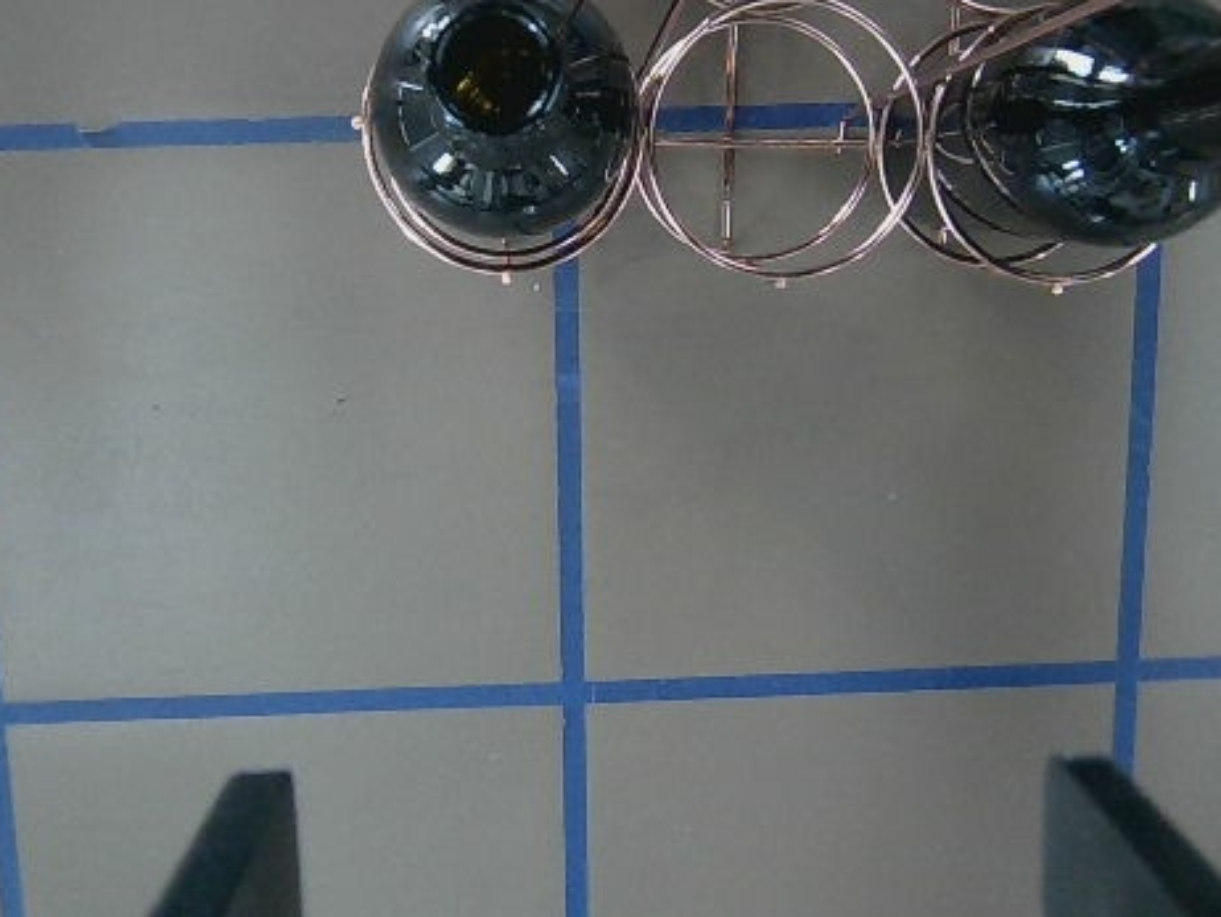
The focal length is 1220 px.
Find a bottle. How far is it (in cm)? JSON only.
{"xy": [503, 85], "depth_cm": 23.2}
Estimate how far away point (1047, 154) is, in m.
0.333
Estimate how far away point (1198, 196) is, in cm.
32.0
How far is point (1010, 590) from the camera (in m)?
0.517
